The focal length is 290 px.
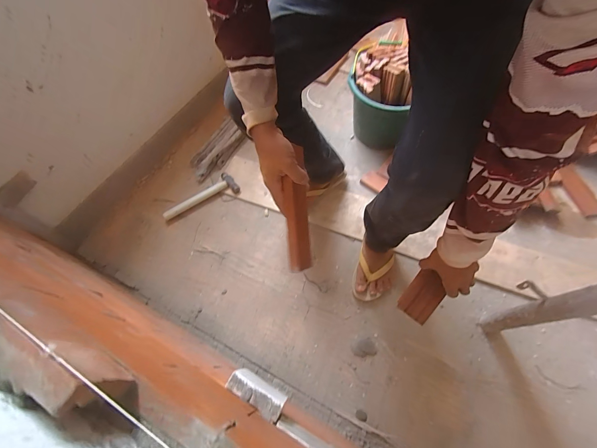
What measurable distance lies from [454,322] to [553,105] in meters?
0.663

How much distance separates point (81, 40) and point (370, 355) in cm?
104.9

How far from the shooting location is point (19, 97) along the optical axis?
25.08 inches

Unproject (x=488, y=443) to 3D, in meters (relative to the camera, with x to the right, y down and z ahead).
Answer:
(0.421, 0.487, 0.635)

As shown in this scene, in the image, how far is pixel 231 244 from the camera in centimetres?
89.5

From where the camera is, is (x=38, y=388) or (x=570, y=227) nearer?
(x=38, y=388)

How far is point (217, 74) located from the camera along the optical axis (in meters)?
1.115

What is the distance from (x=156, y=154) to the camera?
3.399 feet

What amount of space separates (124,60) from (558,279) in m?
1.339

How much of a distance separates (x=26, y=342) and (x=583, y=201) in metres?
1.294

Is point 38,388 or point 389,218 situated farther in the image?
point 389,218

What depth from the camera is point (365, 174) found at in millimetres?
986

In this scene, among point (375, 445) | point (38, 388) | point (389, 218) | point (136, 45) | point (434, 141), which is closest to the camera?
point (38, 388)

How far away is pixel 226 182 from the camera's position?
3.186ft

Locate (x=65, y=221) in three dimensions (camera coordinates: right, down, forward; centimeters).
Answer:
(-68.8, -0.6, 84.4)

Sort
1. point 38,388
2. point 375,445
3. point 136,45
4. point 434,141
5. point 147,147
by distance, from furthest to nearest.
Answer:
point 147,147, point 136,45, point 375,445, point 434,141, point 38,388

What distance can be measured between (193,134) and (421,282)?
3.183 ft

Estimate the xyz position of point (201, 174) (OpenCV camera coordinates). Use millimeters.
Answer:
(-334, -170, 984)

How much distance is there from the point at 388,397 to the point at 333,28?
822 mm

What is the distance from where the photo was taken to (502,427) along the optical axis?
647 millimetres

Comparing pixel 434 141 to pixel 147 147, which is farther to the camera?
pixel 147 147

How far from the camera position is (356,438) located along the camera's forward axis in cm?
65.6

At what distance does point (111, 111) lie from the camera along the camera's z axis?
799 millimetres
